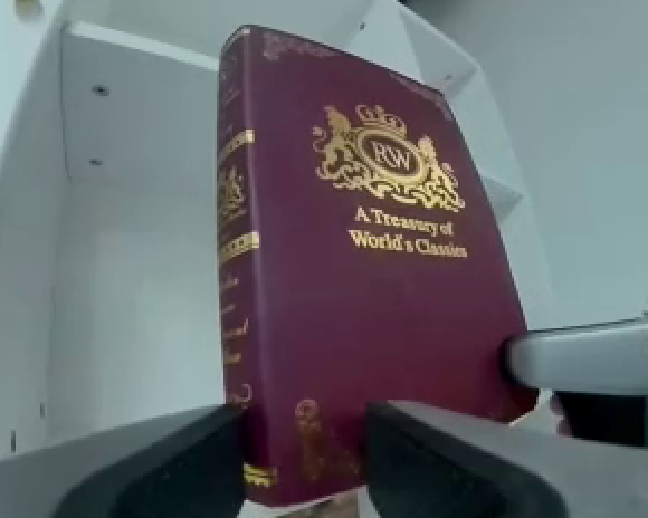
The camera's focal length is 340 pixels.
The range from the camera to pixel 177,50 is 216 millimetres.
Along the camera's viewing axis, pixel 414,373 is 118 millimetres out.
Comparing how far pixel 501,253 and pixel 535,117 are from the camera, the nearer is pixel 501,253.
